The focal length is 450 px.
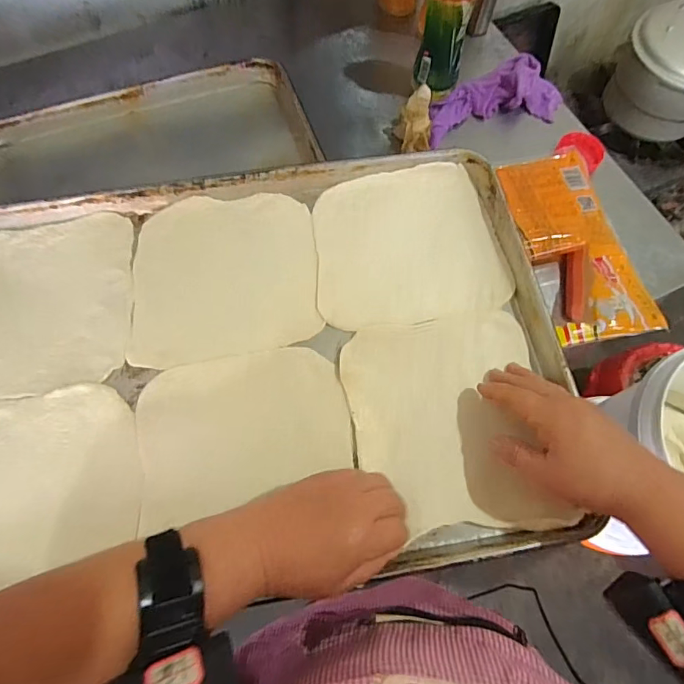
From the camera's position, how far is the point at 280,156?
579 millimetres

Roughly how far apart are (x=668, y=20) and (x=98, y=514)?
4.781 feet

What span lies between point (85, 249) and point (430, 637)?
0.487 meters

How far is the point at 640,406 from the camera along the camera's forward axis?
643 millimetres

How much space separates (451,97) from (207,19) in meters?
0.444

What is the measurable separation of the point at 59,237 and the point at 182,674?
0.434 metres

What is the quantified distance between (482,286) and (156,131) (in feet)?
1.515

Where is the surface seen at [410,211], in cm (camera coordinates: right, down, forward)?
(7.5, -14.4, 50.1)

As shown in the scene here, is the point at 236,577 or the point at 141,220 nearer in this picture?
the point at 236,577

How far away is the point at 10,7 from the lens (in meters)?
0.726

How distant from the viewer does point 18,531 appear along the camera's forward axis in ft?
1.260

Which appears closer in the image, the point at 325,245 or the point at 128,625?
the point at 128,625

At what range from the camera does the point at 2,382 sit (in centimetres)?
42.9

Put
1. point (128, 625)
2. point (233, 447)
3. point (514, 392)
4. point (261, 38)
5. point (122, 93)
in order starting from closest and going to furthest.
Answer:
point (128, 625), point (514, 392), point (233, 447), point (122, 93), point (261, 38)

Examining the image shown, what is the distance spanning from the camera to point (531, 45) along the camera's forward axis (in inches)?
46.79

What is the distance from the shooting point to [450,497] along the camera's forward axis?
0.385 m

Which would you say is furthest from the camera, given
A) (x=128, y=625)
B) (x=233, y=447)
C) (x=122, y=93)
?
(x=122, y=93)

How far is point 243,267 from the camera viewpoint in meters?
0.473

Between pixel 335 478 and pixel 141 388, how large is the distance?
0.696 feet

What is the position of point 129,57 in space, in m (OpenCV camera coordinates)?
(-0.352, -0.472, 0.755)

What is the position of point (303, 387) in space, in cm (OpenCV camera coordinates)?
(-3.6, 4.3, 42.6)

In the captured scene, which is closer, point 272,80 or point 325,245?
point 325,245

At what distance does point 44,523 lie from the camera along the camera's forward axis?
0.385 m
